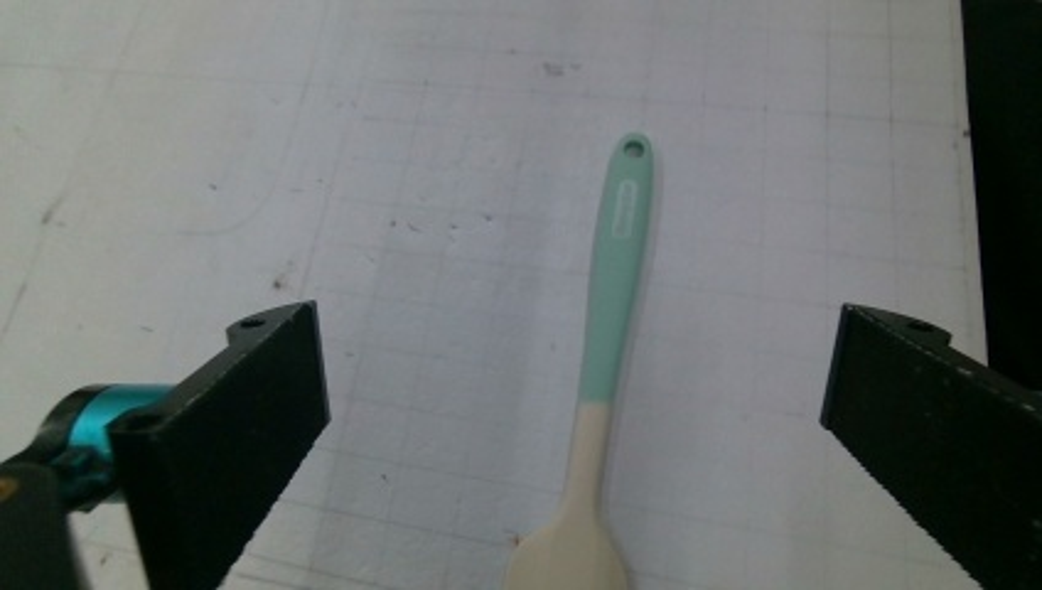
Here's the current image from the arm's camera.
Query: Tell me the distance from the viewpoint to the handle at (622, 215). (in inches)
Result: about 8.1in
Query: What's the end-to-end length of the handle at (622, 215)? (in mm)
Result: about 107mm
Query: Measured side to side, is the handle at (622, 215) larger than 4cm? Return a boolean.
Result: false
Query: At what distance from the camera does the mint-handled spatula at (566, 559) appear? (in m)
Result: about 0.176m
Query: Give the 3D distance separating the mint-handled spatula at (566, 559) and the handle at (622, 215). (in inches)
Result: about 4.9in
